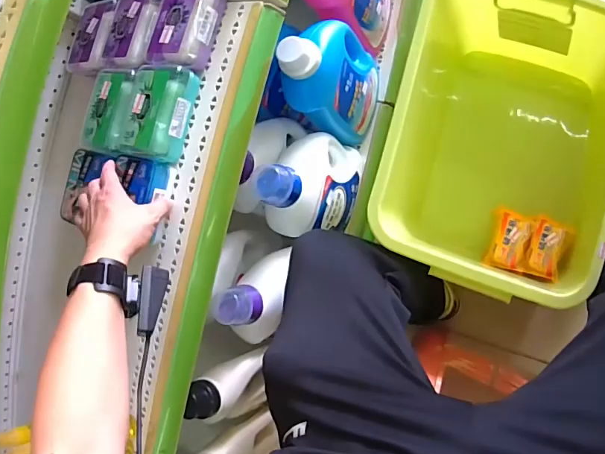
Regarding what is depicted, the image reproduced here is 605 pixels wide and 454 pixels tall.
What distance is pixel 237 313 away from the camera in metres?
0.633

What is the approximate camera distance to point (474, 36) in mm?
840

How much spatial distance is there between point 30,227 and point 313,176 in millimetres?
467

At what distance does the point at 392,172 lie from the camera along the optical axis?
706 millimetres

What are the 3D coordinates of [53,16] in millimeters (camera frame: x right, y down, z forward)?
(-170, -152, 262)

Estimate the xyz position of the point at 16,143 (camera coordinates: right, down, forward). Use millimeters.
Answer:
(-191, -61, 263)

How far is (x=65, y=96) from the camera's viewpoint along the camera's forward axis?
64.9 cm

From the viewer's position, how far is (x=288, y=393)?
0.454 metres

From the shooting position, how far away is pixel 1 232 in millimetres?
267

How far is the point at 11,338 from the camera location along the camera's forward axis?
0.650 metres

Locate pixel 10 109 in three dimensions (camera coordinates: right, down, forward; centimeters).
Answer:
(-19.5, -8.4, 25.8)

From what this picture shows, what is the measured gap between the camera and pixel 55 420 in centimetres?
29.9

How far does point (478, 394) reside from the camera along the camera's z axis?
696mm
